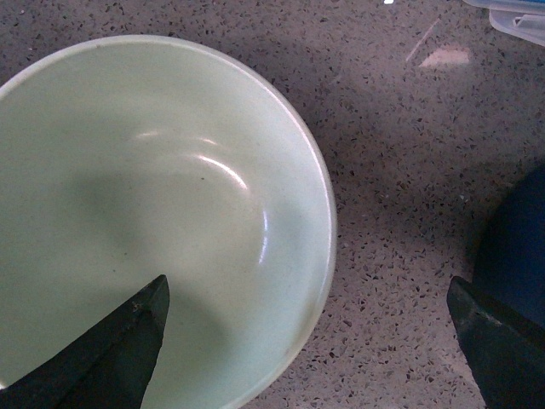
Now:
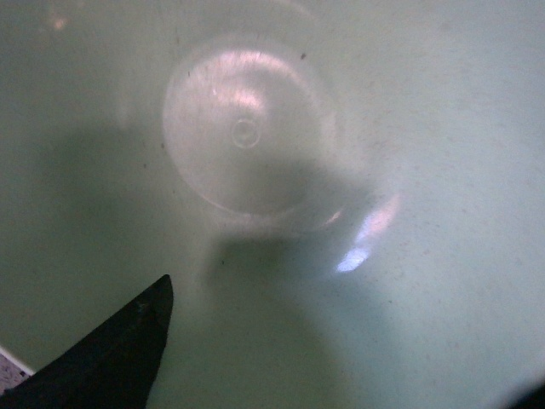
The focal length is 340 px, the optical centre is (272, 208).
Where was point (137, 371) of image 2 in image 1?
on the gripper
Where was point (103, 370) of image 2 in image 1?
on the gripper
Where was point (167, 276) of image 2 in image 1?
on the gripper
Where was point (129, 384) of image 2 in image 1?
on the gripper
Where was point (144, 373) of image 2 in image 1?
on the gripper
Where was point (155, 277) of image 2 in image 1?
on the gripper
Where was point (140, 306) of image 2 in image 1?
on the gripper
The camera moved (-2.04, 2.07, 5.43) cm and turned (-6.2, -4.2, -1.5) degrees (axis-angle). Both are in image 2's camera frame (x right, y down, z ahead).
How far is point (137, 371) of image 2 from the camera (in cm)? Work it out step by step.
Match in image 1: it moves with the camera, so can't triangulate
Depth by eye: about 7.8 cm
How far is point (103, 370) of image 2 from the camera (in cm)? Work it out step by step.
Match in image 1: it moves with the camera, so can't triangulate
Depth by eye: about 6.6 cm
